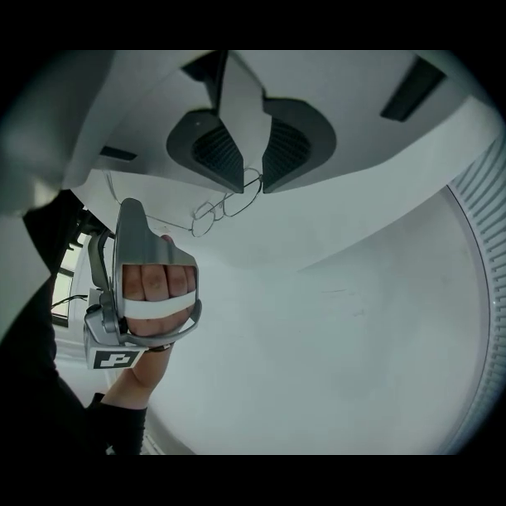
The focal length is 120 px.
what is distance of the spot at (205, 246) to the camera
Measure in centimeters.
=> 29.0 cm
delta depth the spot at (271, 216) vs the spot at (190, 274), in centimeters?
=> 6.9 cm
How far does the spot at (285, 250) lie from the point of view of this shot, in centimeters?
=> 31.8 cm
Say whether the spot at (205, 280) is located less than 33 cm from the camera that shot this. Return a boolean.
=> false
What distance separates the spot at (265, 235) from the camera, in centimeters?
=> 25.0 cm
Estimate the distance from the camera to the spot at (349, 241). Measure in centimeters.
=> 26.2 cm
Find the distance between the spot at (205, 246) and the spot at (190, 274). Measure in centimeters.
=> 17.7 cm
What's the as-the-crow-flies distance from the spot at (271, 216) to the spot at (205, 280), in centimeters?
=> 71.9 cm
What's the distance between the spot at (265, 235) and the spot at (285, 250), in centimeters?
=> 9.4 cm
